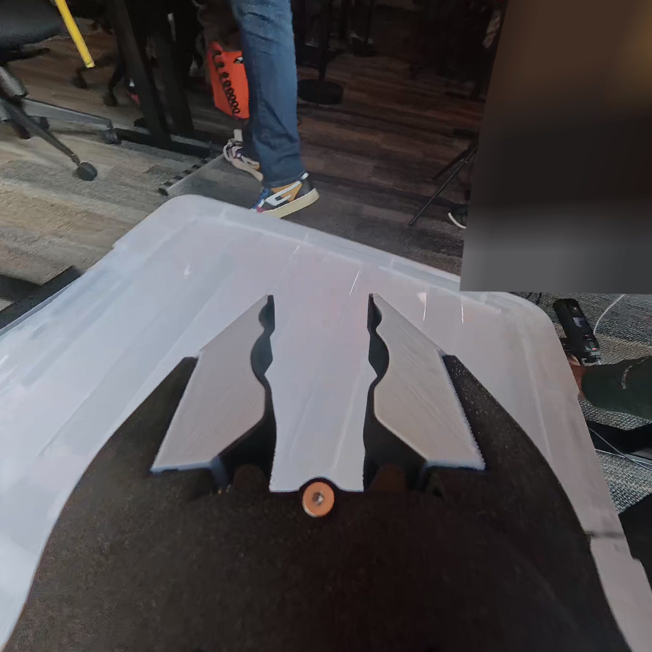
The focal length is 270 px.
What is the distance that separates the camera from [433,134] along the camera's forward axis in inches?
79.14

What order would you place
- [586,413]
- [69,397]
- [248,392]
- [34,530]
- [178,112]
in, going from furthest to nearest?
[178,112]
[586,413]
[69,397]
[34,530]
[248,392]

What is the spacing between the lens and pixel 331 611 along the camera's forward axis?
0.040 m

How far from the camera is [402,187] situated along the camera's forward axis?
1434 millimetres

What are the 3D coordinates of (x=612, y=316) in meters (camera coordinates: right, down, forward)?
(1.048, -0.034, 1.001)

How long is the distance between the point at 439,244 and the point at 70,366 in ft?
4.001

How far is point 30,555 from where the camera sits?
169mm

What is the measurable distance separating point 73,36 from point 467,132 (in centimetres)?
229.7

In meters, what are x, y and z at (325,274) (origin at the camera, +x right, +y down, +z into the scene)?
(0.000, -0.065, 0.343)

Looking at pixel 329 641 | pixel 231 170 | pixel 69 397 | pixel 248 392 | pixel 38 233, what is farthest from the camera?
pixel 231 170

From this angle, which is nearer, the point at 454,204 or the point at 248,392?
the point at 248,392

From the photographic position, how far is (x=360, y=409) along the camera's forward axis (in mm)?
241

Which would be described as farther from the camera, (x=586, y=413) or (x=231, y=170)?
(x=231, y=170)

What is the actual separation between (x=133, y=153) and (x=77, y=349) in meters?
1.570

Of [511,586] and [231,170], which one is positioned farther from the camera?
[231,170]

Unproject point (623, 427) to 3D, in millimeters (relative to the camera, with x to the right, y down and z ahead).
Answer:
(792, 269, 727)

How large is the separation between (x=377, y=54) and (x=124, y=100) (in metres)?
3.613

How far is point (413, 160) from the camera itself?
5.508ft

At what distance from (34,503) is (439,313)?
383mm

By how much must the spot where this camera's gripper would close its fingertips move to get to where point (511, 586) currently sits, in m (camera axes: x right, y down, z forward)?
(0.028, 0.054, -0.111)

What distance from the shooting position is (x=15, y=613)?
0.155 metres

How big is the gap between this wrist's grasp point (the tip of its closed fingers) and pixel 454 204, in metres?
1.510

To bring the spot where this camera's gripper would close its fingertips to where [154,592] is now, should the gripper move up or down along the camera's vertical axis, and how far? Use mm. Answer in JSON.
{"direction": "down", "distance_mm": 54}

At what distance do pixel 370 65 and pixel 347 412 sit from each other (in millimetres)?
4430

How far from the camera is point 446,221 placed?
50.21 inches

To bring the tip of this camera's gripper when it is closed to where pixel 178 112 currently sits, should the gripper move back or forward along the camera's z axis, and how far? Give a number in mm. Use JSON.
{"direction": "forward", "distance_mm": 1294}

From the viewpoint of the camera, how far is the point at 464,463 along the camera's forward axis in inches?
2.45
